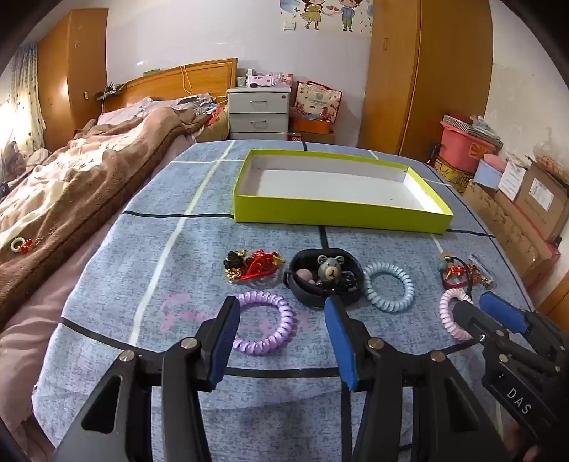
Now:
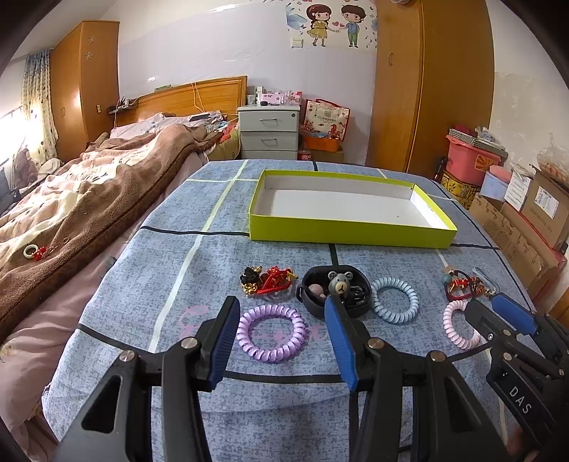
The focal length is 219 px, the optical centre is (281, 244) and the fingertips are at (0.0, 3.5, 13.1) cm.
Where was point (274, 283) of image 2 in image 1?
[259, 268]
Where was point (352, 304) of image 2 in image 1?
[344, 291]
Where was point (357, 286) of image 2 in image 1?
[348, 272]
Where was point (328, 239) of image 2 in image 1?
[317, 221]
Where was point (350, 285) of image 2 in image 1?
[341, 270]
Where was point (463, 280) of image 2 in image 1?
[459, 267]
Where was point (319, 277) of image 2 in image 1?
[308, 261]
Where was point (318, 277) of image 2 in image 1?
[307, 261]
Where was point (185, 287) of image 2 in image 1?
[166, 274]
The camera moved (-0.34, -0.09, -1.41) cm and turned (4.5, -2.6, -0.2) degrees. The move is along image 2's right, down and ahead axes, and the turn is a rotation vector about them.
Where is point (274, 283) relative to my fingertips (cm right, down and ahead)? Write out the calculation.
Same point in image 1: (259, 268)
Lens distortion: small
Corrected for the turn = (259, 268) rotated by (-4.5, 2.6, 0.2) degrees = (269, 285)
Disparity in x = 269 - 274 = -5 px, too small to triangulate
Depth by eye ≈ 18.9 cm
Right of the camera = (x - centre x) * depth / focal length = (274 - 281) * 18.9 / 219 = -0.6 cm
Down from the camera = (y - centre y) * depth / focal length = (283 - 244) * 18.9 / 219 = 3.4 cm
Offset = (right, down, depth) - fingertips = (-0.6, 3.4, 18.9) - (0.0, 3.5, 13.1) = (-0.6, -0.1, 5.8) cm
Is that point where the fingertips would close? no
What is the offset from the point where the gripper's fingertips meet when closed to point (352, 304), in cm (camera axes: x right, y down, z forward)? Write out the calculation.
Same point in image 1: (344, 291)
Lens distortion: small
Corrected for the turn = (344, 291) rotated by (-4.5, 2.6, 0.2) degrees = (356, 310)
Disparity in y = 310 - 304 = 6 px, too small to triangulate
Depth by eye ≈ 16.7 cm
Right of the camera ≈ 5.8 cm
Down from the camera ≈ 4.9 cm
Offset = (right, down, depth) - fingertips = (5.8, 4.9, 16.7) - (0.0, 3.5, 13.1) = (5.8, 1.4, 3.6) cm
Is that point where the fingertips would close? no
